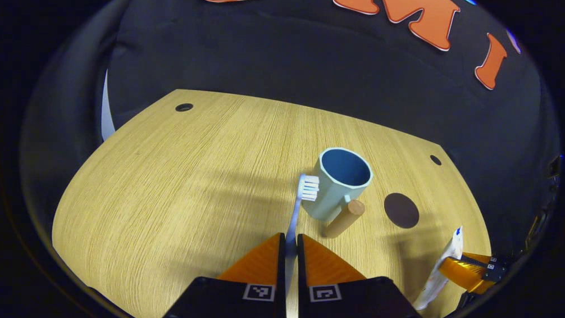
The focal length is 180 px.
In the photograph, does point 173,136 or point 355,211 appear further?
point 173,136

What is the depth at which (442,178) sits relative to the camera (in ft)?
1.285

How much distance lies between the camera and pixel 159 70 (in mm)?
468

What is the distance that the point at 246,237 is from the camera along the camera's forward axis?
22.8 cm

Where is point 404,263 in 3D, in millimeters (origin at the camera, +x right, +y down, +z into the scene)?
(209, 207, 207)

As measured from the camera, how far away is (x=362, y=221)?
270 millimetres

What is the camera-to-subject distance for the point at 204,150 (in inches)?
13.76

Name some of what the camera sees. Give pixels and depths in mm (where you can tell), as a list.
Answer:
- pale blue cup (339, 181)
- white toothbrush (302, 195): 169 mm
- wooden handle (344, 218): 190 mm
- dark round coaster (402, 210): 294 mm
- wooden desktop (173, 189): 263 mm

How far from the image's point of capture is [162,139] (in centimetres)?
35.5

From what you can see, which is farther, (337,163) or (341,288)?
(337,163)

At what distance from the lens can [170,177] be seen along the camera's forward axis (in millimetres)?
280

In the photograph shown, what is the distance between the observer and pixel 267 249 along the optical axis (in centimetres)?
11.0

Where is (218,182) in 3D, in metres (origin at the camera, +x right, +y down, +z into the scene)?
(-0.112, 0.047, 0.296)

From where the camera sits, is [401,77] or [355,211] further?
[401,77]

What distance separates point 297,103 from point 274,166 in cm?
31.1

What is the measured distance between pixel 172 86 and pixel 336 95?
1.941 feet

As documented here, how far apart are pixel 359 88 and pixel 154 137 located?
0.584 metres

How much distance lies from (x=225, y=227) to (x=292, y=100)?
0.465 m
